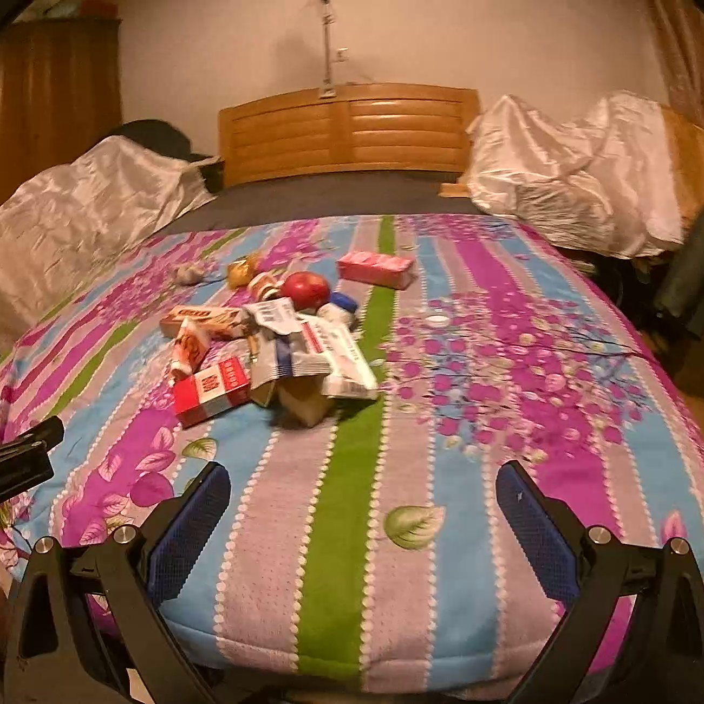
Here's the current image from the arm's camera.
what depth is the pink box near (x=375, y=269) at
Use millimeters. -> 550 mm
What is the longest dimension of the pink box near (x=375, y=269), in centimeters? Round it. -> 14 cm
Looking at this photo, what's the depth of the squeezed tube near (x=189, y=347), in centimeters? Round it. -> 38 cm
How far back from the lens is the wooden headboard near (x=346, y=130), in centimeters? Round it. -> 150 cm
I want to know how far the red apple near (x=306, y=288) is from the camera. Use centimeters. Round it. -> 46 cm
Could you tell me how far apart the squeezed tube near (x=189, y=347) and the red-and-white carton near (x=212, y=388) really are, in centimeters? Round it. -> 8 cm
